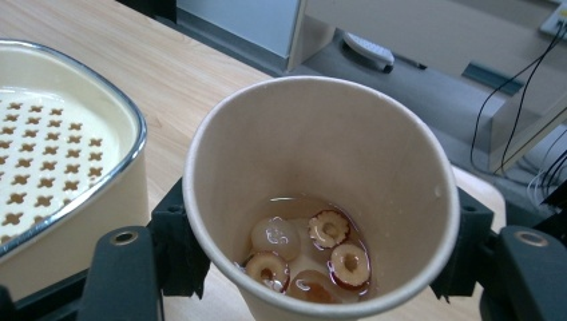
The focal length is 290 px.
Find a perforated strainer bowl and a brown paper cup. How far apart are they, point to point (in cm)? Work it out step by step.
Perforated strainer bowl: at (60, 154), depth ≈ 15.4 cm
Brown paper cup: at (321, 166), depth ≈ 13.0 cm
Difference across the image ≈ 13.6 cm
Depth difference = 15.4 - 13.0 = 2.4 cm
Total distance = sqrt(difference across the image^2 + depth difference^2) = sqrt(13.6^2 + 2.4^2) = 13.8 cm
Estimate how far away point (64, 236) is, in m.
0.113
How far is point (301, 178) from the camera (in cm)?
13.8
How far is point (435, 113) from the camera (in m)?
1.620
